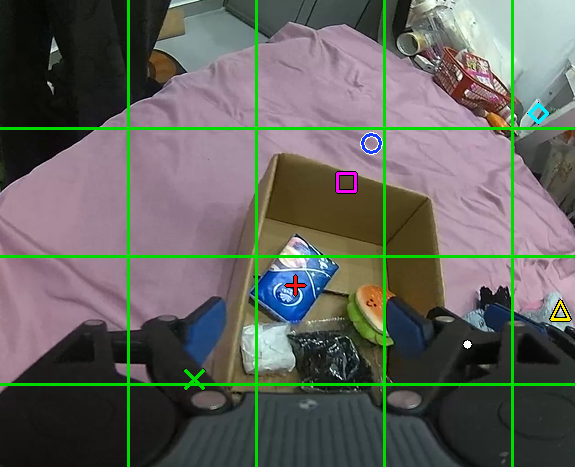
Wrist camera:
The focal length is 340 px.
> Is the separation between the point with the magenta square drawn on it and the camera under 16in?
yes
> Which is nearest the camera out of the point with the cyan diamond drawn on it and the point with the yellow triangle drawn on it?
the point with the yellow triangle drawn on it
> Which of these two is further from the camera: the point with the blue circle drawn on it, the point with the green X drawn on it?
the point with the blue circle drawn on it
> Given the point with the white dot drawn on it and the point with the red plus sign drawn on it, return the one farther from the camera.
the point with the red plus sign drawn on it
